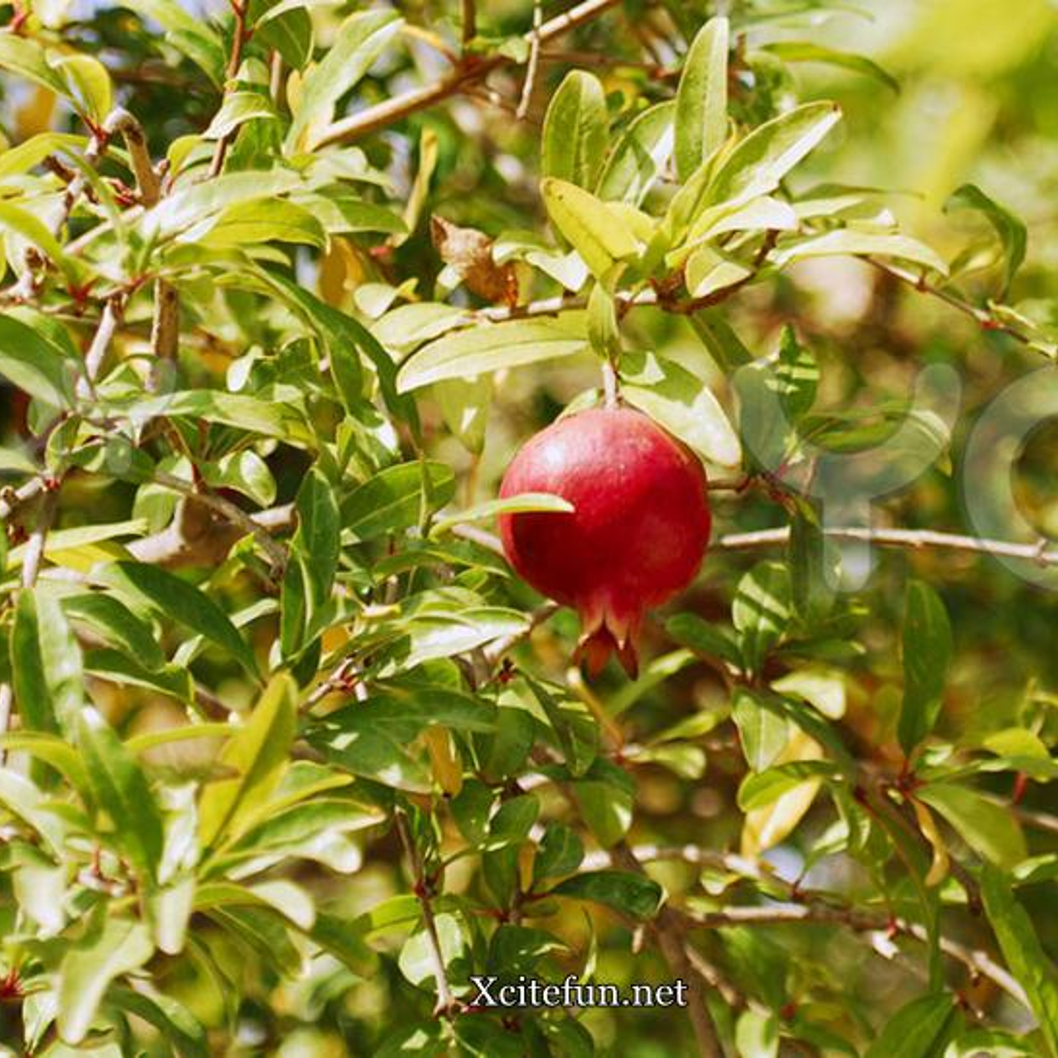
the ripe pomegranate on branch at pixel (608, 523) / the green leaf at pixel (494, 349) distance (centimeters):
8.0
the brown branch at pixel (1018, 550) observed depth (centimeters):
105.6
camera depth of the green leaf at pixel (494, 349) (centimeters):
94.6
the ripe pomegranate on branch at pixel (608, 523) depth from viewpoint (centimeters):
91.3
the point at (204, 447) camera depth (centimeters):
97.5
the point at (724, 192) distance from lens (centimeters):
94.0
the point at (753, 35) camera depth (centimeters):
126.5
